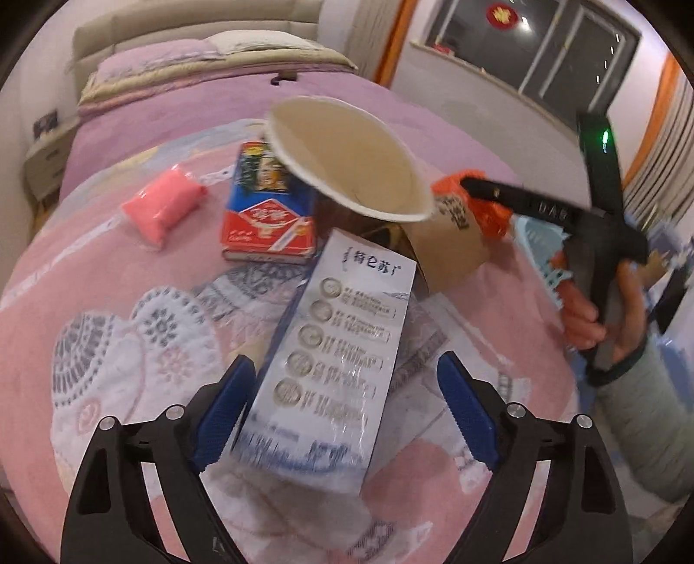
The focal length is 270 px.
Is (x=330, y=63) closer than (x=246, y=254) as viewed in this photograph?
No

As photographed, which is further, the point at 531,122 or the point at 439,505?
the point at 531,122

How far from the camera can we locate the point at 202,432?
61 mm

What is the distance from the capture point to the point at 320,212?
20.4cm

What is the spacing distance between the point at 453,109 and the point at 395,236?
2160 mm

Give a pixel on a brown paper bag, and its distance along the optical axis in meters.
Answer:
[450, 234], 0.169 meters

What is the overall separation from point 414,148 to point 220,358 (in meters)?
0.883

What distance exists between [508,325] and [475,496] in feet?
0.476

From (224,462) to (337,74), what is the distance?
1859 millimetres

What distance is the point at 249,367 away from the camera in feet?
0.332

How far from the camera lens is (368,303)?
5.07 inches

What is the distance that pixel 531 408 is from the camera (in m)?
0.165

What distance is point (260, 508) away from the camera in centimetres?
9.7

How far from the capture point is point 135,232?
151 mm

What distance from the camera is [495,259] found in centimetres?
24.5

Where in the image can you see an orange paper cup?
(347,168)

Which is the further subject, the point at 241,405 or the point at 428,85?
the point at 428,85

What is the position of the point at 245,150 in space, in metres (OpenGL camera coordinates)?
(-0.075, 0.100, -0.167)

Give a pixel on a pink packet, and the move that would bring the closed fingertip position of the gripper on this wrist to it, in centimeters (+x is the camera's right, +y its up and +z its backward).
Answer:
(165, 206), offset (-12.7, 9.1, -1.9)

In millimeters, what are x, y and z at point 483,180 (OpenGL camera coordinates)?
(112, 87, -185)
